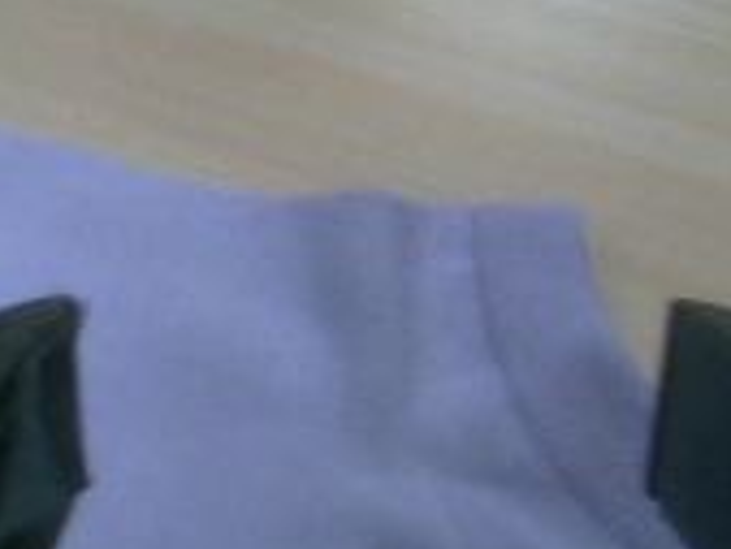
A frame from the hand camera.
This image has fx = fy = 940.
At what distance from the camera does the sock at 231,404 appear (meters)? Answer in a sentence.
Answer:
The sock at 231,404 is at a depth of 0.155m.
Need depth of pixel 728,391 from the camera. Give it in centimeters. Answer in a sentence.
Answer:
Along the camera's viewing axis, pixel 728,391 is 9.1cm out.
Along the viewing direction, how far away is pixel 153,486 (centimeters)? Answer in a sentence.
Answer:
Pixel 153,486 has a depth from the camera of 14.9cm.
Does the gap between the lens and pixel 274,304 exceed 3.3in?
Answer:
Yes
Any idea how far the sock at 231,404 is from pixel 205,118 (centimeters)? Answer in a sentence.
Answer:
The 3D distance between the sock at 231,404 and pixel 205,118 comes to 6.1cm.
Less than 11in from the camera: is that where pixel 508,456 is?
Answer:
Yes
